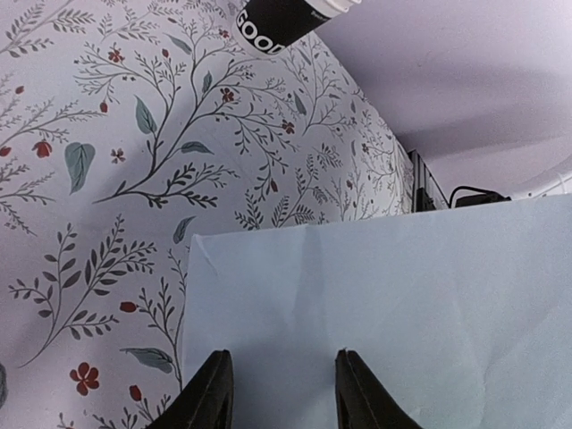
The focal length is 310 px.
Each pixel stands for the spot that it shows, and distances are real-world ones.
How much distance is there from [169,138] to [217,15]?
0.190 m

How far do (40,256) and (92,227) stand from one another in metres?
0.035

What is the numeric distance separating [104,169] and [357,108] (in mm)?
400

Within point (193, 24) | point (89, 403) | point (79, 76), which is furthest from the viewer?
point (193, 24)

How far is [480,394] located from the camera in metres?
0.081

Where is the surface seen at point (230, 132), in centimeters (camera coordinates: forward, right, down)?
(24.7, -4.4, -6.5)

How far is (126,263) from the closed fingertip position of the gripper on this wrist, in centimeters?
11.2

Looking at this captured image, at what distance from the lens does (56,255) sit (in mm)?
129

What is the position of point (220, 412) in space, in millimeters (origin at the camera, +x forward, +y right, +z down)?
(81, -20, 64)

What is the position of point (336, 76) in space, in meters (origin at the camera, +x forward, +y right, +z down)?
(0.448, 0.085, -0.212)

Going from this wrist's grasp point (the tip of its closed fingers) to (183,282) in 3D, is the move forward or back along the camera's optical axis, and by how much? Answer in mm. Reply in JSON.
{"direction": "forward", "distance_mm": 85}

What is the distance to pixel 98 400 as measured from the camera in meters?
0.118

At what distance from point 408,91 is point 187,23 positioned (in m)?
0.444

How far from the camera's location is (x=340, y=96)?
430 mm

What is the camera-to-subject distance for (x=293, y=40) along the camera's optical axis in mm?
295

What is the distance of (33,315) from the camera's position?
0.111 m

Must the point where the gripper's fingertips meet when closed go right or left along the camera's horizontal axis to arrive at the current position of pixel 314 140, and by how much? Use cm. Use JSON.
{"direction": "right", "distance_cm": 3.4}

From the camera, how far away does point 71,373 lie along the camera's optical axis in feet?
0.373

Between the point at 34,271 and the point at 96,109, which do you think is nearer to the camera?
the point at 34,271

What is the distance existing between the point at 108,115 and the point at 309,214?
0.629 feet

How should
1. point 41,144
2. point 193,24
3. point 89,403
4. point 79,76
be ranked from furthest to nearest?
point 193,24 → point 79,76 → point 41,144 → point 89,403

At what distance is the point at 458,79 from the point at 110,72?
0.566m

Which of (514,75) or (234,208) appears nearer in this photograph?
(234,208)

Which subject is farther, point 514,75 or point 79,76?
point 514,75

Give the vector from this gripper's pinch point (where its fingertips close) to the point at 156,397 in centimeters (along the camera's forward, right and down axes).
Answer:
(4.6, -7.2, 5.4)

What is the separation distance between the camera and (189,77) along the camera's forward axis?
0.767 ft

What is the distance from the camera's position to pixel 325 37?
0.506 metres
